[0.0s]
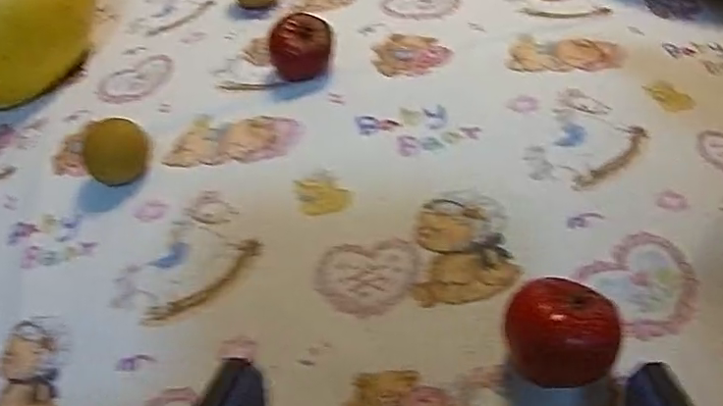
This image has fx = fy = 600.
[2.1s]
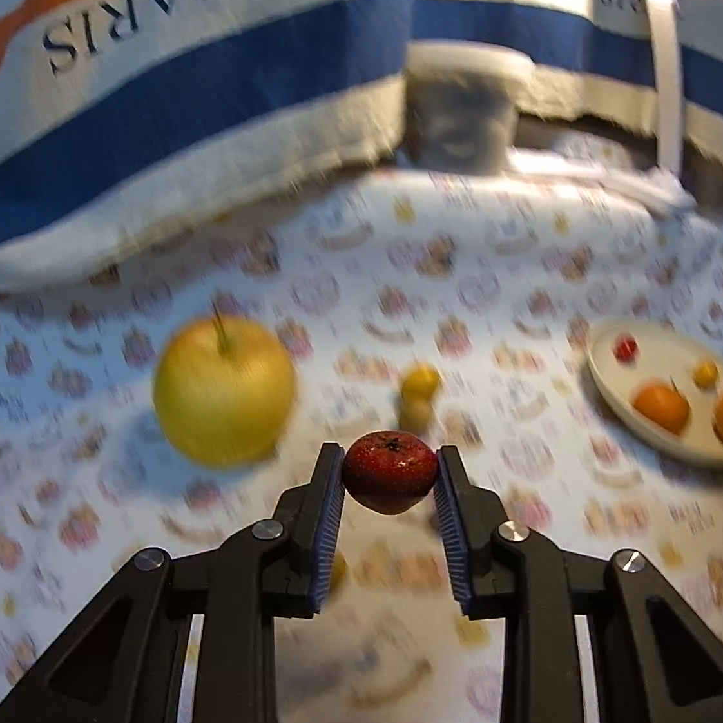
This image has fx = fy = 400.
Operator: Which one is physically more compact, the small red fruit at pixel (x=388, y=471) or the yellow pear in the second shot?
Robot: The small red fruit.
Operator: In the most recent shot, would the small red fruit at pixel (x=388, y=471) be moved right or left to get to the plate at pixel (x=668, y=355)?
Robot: Right.
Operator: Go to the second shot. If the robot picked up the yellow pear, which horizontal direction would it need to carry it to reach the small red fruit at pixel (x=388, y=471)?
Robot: Right.
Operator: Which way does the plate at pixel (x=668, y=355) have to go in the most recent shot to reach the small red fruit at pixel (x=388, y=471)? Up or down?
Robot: Down.
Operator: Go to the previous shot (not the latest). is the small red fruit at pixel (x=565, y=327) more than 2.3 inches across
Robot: No.
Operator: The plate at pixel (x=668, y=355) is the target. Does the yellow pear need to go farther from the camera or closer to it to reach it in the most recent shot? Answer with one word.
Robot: Farther.
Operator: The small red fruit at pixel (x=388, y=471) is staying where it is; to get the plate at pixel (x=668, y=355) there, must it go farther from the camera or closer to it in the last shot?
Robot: Closer.
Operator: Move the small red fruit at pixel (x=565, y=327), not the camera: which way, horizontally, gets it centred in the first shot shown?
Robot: Left.
